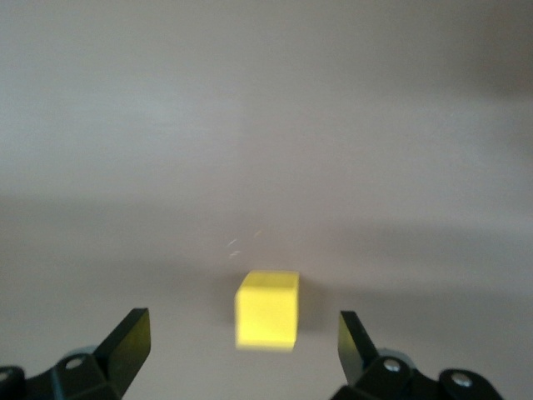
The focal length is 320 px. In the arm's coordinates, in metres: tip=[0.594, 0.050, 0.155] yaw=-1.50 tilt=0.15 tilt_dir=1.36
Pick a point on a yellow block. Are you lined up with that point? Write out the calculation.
Yellow block: pixel (267, 293)
Going straight down, the gripper lands at: (278, 250)
Offset right in the picture ≈ -0.004 m
Offset up in the picture ≈ -0.025 m
Picture right, in the arm's axes = (cos(yaw), sin(yaw)) = (cos(-1.50), sin(-1.50)) = (0.071, -0.997)
Picture up, in the arm's axes = (-sin(yaw), cos(yaw)) = (0.997, 0.071)
Move = offset right × picture right + offset up × picture up = -0.004 × (0.071, -0.997) + (-0.025) × (0.997, 0.071) = (-0.025, 0.002) m
Goal = tip + move = (0.594, 0.050) + (-0.025, 0.002) = (0.569, 0.052) m
Length of the move = √((-0.025)² + 0.002²) = 0.025 m
Lined up (within 0.02 m)? 0.025 ≥ 0.02, so no
